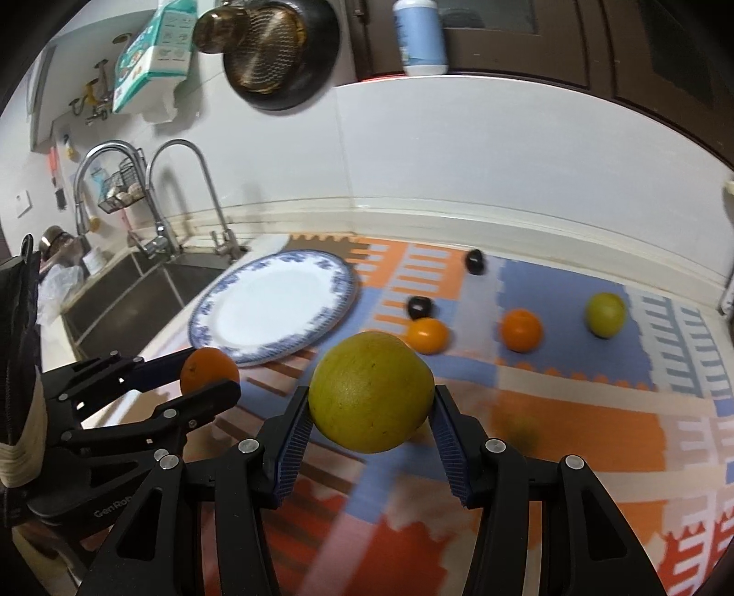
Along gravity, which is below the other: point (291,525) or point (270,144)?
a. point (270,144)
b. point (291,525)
b.
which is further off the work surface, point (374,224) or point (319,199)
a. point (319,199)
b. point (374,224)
a.
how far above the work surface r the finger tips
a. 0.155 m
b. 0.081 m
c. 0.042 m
b.
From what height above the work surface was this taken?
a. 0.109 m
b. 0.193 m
b.
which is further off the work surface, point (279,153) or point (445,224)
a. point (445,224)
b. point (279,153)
b.
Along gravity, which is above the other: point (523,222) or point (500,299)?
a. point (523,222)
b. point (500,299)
a.
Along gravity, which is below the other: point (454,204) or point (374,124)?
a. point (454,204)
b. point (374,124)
a.
